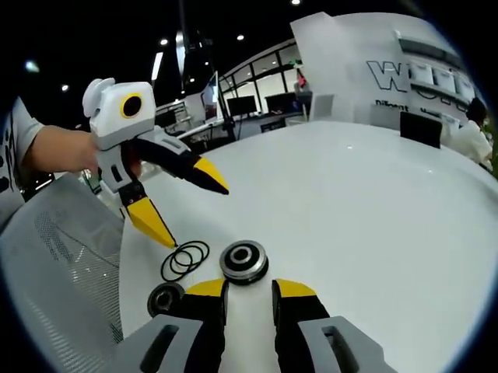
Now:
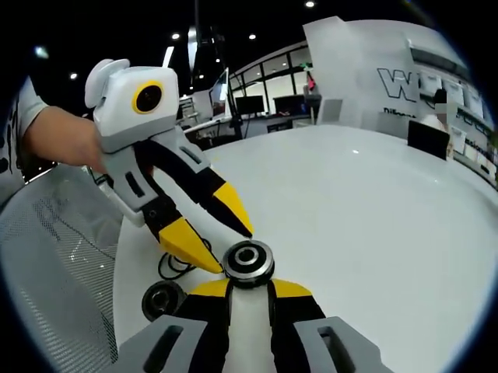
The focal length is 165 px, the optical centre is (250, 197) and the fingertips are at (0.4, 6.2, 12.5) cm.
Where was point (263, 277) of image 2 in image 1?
[258, 274]
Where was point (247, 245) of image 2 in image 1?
[242, 244]
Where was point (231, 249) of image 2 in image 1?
[227, 250]
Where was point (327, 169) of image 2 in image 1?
[319, 166]
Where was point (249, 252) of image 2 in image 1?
[243, 251]
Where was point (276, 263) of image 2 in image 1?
[272, 261]
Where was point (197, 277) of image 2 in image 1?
[197, 278]
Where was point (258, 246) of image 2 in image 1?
[252, 245]
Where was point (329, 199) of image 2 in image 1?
[322, 195]
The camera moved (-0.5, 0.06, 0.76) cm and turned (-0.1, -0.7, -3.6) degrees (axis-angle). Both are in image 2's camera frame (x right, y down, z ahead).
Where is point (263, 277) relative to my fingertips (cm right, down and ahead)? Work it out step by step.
Match in image 1: (258, 274)
Lens distortion: small
With the camera's turn undone = (258, 274) rotated by (0.1, 0.7, 3.6) degrees = (255, 274)
Parallax in x = 255 - 263 = -8 px, too small to triangulate
Estimated depth ≈ 11.6 cm
Right of the camera ≈ 1.0 cm
Down from the camera ≈ 6.1 cm
Offset = (right, down, depth) - fingertips = (1.0, 6.1, 11.6) - (0.4, 6.2, 12.5) = (0.6, -0.1, -0.9) cm
Between the fingers? yes
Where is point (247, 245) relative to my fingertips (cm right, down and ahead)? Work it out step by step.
Match in image 1: (242, 244)
Lens distortion: small
With the camera's turn undone = (242, 244) rotated by (0.1, 0.7, 3.6) degrees = (241, 243)
Parallax in x = 241 - 247 = -6 px, too small to triangulate
Estimated depth ≈ 13.8 cm
Right of the camera = (x - centre x) · depth / focal length = (247 - 250) · 13.8 / 165 = -0.3 cm
Down from the camera = (y - centre y) · depth / focal length = (245 - 197) · 13.8 / 165 = 4.0 cm
Offset = (right, down, depth) - fingertips = (-0.3, 4.0, 13.8) - (0.4, 6.2, 12.5) = (-0.7, -2.2, 1.3) cm
Between the fingers? no
